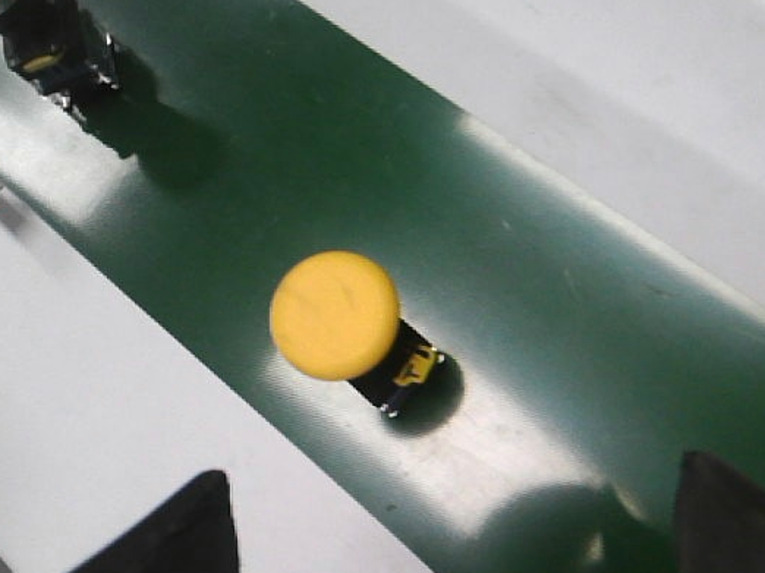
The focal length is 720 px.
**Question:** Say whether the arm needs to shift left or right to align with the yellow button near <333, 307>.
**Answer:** left

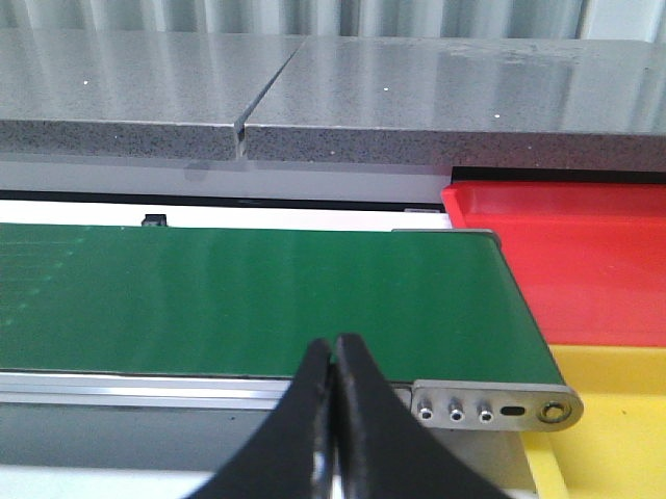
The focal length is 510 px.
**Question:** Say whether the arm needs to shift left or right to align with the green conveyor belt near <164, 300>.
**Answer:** left

